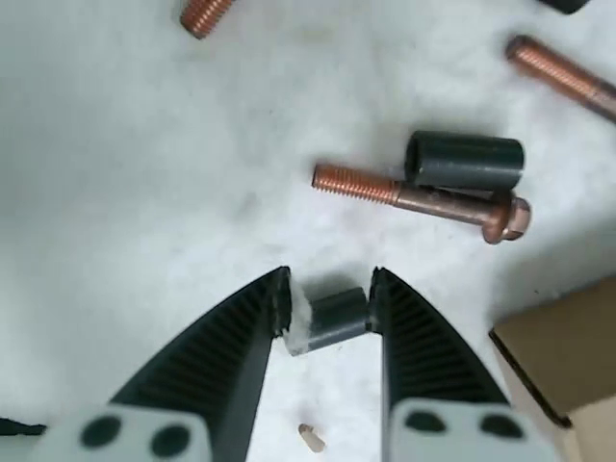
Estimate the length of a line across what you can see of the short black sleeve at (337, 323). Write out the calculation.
Physical size ≈ 1.7 cm
Endpoints: (329, 295), (342, 340)
Size in pixels = sqrt((342 - 329)^2 + (340 - 295)^2) = 47 px
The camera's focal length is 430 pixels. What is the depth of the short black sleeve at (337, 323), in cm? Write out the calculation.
Depth = focal length * physical size / size in pixels = 430 * 1.7 / 47 = 15.6 cm
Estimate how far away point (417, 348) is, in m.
0.098
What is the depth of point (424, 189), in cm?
14.1
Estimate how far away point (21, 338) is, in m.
0.163
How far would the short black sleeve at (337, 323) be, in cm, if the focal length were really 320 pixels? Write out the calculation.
Depth = focal length * physical size / size in pixels = 320 * 1.7 / 47 = 11.6 cm
